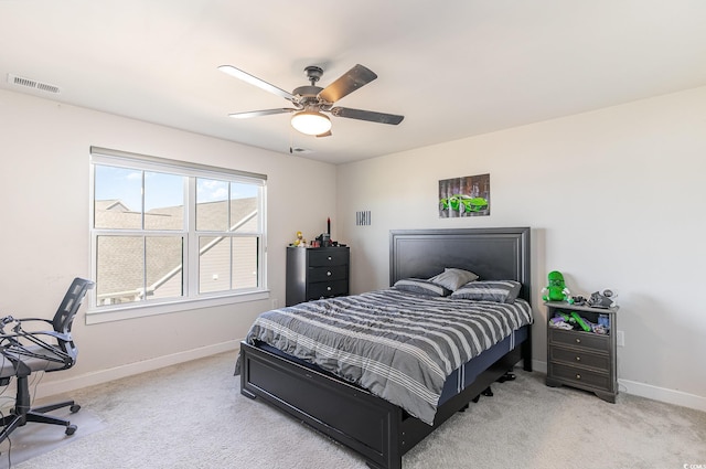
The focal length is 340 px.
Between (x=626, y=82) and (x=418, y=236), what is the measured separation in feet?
8.27

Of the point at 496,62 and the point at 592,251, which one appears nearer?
the point at 496,62

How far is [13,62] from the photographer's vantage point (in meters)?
2.34

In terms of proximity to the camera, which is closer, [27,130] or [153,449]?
[153,449]

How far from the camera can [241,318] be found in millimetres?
4359

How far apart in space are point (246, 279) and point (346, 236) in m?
1.72

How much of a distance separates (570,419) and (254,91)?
3550mm

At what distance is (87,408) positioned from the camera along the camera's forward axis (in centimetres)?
270

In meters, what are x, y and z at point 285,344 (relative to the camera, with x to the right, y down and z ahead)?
(-0.52, 0.85, 2.57)

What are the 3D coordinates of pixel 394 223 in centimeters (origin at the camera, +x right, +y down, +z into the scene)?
(59, -16, 481)

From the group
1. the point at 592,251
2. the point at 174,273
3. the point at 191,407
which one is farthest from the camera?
the point at 174,273

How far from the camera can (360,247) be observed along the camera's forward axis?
17.2 ft

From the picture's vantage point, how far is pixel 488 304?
3.21 meters

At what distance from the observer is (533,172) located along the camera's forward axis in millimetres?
3592

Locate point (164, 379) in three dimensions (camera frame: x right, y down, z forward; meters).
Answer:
(-1.84, 1.41, 3.28)

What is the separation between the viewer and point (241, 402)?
9.16 feet

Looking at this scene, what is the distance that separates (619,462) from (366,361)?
163 cm

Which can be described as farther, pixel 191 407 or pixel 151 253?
pixel 151 253

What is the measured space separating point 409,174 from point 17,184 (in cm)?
407

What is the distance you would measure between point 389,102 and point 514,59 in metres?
1.04

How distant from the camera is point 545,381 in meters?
3.19

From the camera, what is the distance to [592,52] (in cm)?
221

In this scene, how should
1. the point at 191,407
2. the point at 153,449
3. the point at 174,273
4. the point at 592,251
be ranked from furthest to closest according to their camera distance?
the point at 174,273
the point at 592,251
the point at 191,407
the point at 153,449
